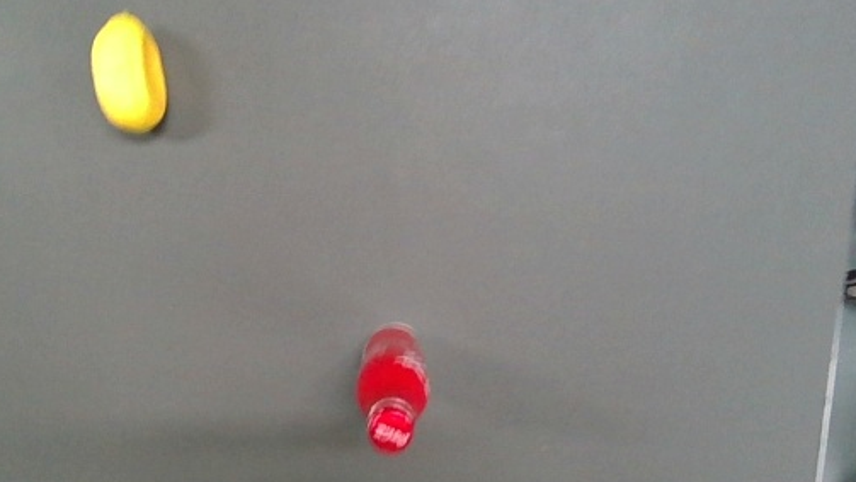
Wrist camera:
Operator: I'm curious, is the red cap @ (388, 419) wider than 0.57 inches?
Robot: yes
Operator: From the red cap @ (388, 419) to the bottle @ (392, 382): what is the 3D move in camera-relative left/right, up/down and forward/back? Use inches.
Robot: right by 0.2, up by 0.7 and forward by 1.6
